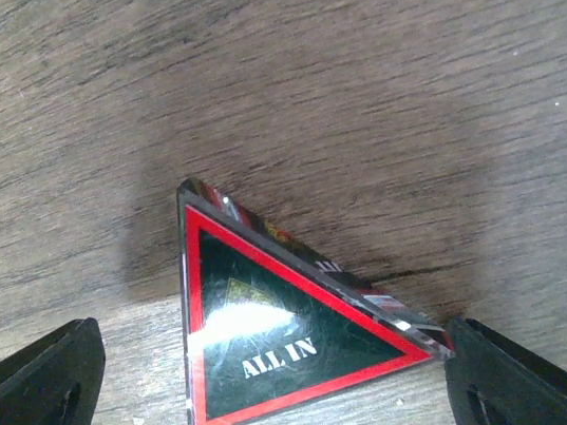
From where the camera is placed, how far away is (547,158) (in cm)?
8.3

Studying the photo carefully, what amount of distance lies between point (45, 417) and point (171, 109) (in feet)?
0.218

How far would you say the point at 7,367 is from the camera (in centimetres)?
6.8

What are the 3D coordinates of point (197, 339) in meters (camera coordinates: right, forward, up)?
(-0.019, 0.094, -0.029)

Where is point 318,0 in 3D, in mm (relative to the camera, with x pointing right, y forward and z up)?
(7, 78, 41)

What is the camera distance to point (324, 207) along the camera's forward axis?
0.091 meters

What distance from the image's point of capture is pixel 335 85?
0.083m

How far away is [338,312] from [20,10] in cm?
9.5

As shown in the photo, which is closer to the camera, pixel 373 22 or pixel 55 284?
pixel 373 22

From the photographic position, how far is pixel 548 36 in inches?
3.00

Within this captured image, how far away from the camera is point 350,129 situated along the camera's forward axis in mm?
85

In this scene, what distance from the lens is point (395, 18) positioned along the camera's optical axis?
7.8 centimetres

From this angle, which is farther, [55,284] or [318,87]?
[55,284]

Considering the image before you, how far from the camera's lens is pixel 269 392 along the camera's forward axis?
0.322 feet

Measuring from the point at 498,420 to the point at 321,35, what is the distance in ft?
0.270

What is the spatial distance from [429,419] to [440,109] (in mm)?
77

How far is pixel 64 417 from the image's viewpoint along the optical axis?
81 millimetres

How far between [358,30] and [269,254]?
0.157 ft

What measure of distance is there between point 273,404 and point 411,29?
8.8 centimetres

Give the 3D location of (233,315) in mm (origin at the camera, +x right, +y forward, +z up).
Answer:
(-11, 91, -23)
